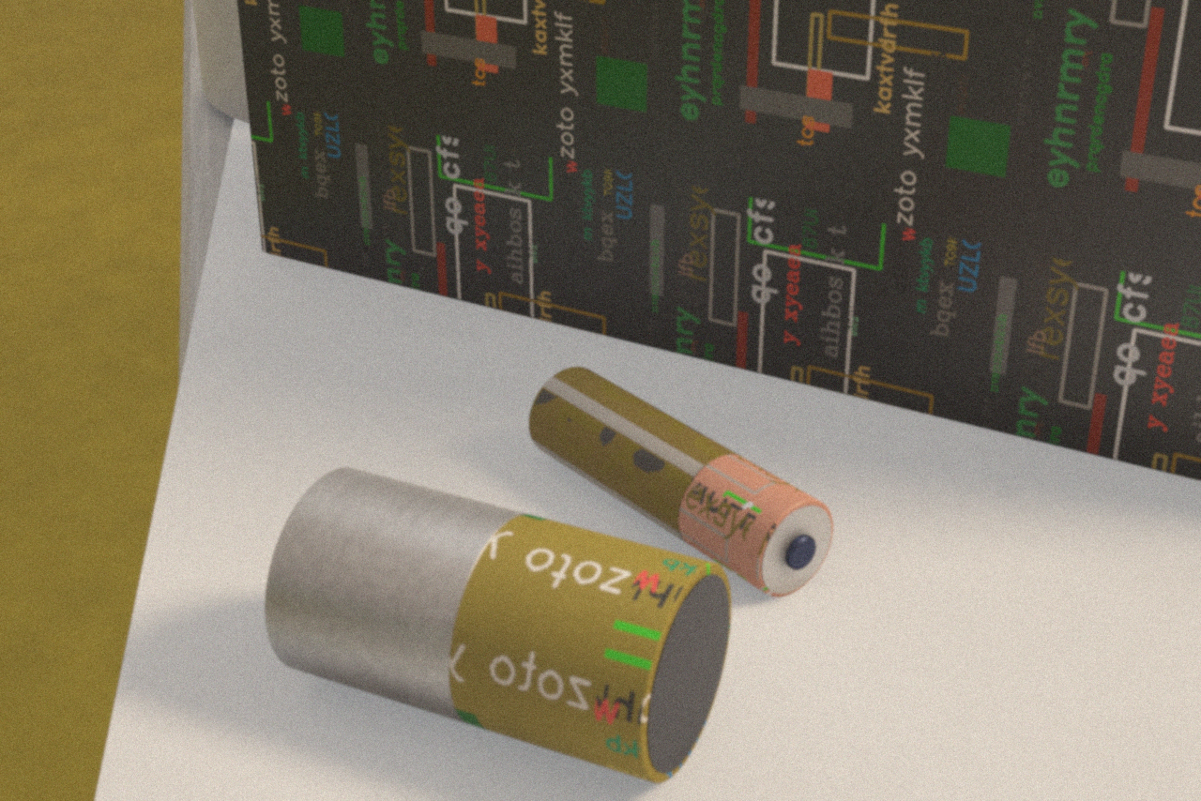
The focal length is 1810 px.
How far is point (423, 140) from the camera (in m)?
0.312
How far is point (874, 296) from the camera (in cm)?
28.2
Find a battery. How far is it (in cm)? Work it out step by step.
Position in the image: (501, 620)
Opposite edges: (274, 549), (719, 683)
Apparent size = sqrt((719 - 274)^2 + (683 - 549)^2) = 465 px
True size ≈ 5.5 cm
Depth = focal length * true size / apparent size = 1810 * 5.5 / 465 = 21.4 cm
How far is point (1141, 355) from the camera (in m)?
0.265
